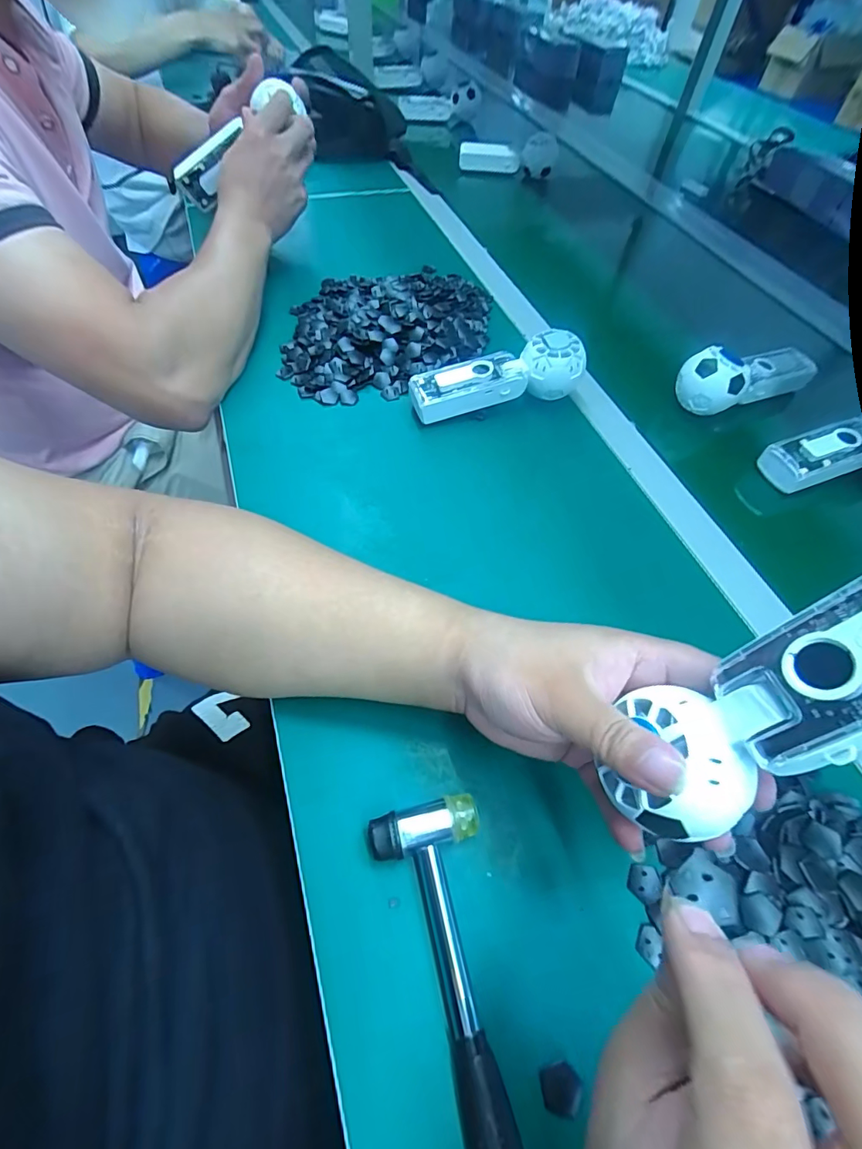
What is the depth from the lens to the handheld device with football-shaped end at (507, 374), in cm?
46.2
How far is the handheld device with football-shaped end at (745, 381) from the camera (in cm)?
49.1
